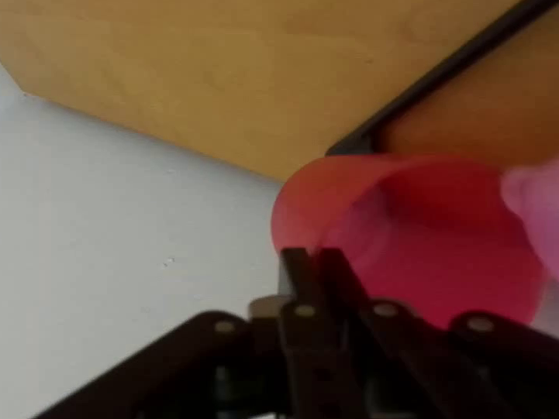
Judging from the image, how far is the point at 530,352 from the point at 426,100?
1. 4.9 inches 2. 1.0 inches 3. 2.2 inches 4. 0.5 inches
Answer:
1.
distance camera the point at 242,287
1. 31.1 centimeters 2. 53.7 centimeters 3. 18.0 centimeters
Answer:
1.
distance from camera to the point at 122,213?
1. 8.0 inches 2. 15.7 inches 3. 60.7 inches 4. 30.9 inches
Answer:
2.
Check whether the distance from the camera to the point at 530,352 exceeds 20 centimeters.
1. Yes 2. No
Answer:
2.
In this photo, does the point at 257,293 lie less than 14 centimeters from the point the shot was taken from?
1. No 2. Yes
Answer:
1.
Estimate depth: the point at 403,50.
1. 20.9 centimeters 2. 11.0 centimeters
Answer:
1.
